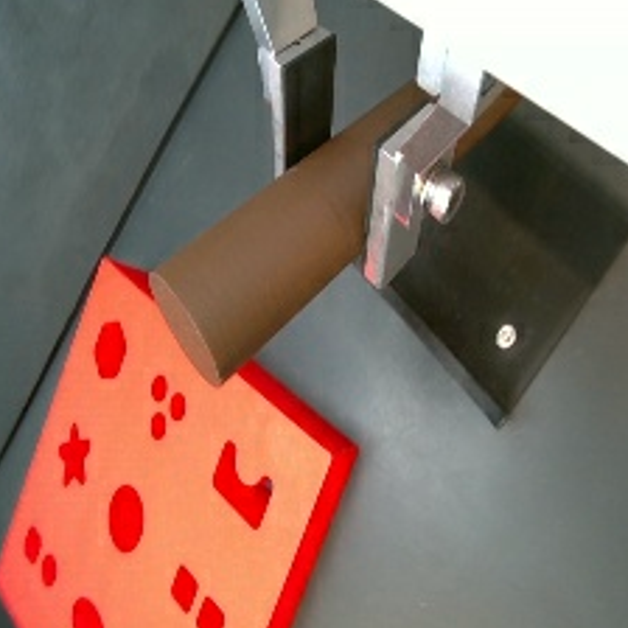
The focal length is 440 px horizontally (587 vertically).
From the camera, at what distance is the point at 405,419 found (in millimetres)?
291

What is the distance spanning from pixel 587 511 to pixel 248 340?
0.732ft

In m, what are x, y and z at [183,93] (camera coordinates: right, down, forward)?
(-0.117, -0.148, 0.390)

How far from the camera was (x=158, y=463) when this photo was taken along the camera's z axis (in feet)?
1.014

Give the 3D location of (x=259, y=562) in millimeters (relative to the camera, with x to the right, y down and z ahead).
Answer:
(-33, 114, 269)

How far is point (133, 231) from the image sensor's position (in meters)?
0.412

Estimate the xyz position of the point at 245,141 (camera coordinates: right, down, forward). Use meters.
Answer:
(-0.058, -0.109, 0.368)

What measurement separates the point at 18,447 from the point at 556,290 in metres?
0.500

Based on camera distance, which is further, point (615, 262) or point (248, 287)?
point (615, 262)

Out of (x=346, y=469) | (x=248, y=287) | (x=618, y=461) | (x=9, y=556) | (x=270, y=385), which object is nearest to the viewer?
(x=248, y=287)

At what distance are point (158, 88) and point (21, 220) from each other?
15.4 cm

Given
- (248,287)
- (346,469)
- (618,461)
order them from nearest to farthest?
(248,287) → (618,461) → (346,469)

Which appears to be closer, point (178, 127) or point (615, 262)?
point (615, 262)

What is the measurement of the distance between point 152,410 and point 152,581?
87 mm

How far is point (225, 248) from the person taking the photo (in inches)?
4.78

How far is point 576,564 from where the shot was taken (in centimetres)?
24.3

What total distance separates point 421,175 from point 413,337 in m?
0.189

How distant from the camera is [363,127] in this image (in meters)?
0.155

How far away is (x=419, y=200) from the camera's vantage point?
0.119 m

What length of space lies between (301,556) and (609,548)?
0.173 m

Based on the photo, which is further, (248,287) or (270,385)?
(270,385)

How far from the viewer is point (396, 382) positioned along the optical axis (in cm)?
29.5

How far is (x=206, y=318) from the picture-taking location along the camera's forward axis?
113 millimetres
